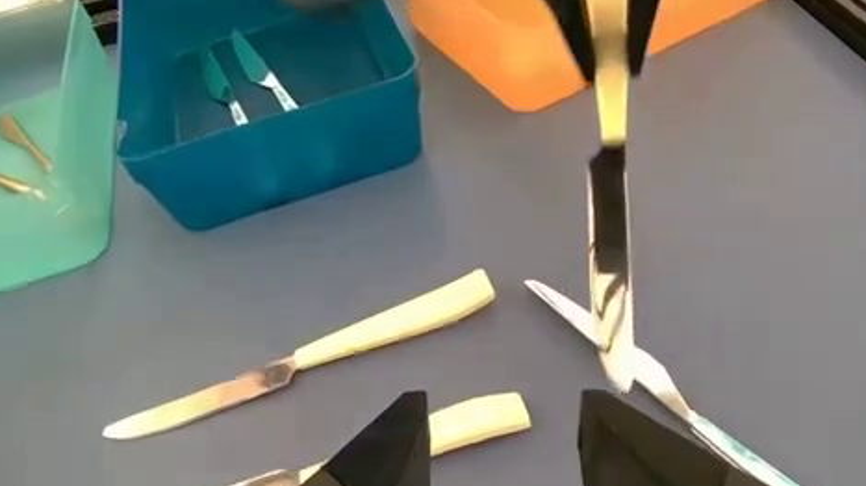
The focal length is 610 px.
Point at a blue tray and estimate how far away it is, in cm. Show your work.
Position in the image: (217, 169)
Edges: (119, 112), (418, 112)
Size in pixels = 418 − 119 = 299 px
Actual size ≈ 18.9 cm
Distance from the camera = focal length × actual size / size in pixels = 610 × 18.9 / 299 = 38.6 cm
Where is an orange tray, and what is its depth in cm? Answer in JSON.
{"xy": [494, 30], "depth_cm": 37.8}
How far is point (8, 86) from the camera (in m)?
0.515
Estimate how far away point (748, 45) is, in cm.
42.8
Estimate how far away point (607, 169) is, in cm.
26.2
